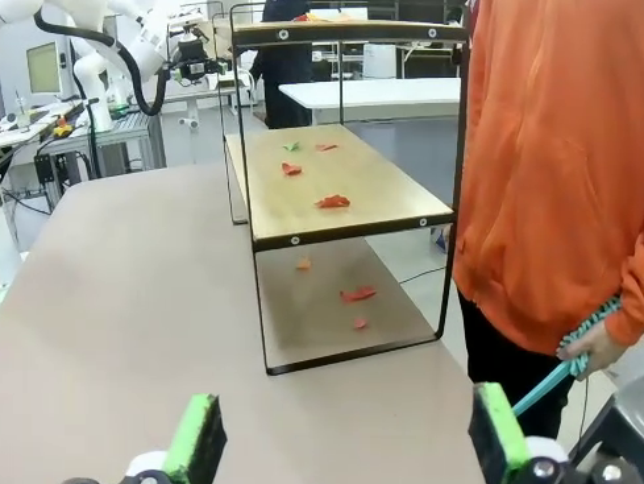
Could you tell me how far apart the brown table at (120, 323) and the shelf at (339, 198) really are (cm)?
33.4 cm
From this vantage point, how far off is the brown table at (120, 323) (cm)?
57.8 cm
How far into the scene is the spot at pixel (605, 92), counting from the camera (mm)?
514 mm
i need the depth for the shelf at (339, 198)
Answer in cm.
47.8 cm
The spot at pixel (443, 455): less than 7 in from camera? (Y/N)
N
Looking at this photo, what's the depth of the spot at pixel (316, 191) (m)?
0.518 m
